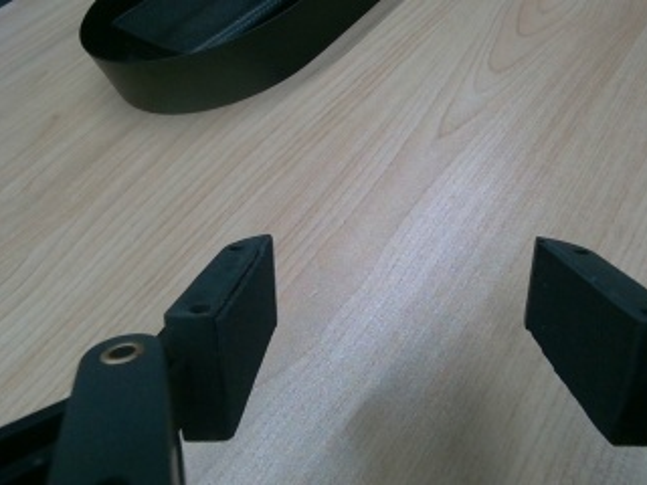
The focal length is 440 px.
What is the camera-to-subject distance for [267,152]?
0.202 m

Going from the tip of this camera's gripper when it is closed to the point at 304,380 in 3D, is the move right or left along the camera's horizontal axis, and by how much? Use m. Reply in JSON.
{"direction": "left", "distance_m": 0.025}

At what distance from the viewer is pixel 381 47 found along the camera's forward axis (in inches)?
8.94

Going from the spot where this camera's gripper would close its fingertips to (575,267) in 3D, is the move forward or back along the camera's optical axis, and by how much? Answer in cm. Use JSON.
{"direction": "back", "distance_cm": 3.2}

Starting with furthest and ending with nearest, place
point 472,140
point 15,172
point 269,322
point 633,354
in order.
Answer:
point 15,172 > point 472,140 > point 269,322 > point 633,354

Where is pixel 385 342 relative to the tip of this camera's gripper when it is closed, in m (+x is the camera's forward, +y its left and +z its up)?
(0.023, 0.001, -0.024)

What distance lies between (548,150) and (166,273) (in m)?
0.154

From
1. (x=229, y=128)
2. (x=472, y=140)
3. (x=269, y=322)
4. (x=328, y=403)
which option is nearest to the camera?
(x=269, y=322)

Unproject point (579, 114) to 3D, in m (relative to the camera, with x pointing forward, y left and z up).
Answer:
(0.165, -0.101, 0.051)

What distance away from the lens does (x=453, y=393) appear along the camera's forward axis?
119 millimetres

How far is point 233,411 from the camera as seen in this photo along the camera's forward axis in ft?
0.248

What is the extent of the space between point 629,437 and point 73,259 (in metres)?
0.203

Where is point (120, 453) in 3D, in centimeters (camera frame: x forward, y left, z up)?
(4.9, 2.2, -2.3)

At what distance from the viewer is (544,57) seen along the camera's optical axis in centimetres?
18.9

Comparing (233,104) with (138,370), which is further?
(233,104)

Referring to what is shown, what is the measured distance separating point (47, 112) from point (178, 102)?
105 millimetres

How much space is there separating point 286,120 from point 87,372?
16.8 centimetres

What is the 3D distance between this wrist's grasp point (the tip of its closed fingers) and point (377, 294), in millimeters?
35

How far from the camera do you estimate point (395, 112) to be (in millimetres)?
194

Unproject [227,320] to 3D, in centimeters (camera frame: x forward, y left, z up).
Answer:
(7.3, 1.6, -1.3)

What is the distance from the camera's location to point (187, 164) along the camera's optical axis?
21.3 cm

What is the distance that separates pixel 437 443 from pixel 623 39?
0.189 meters

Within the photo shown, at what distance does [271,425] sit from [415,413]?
42 mm

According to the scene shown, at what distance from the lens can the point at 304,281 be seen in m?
0.155

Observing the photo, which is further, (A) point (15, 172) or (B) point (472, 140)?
(A) point (15, 172)

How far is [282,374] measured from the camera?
137 mm

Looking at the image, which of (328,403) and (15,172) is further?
(15,172)
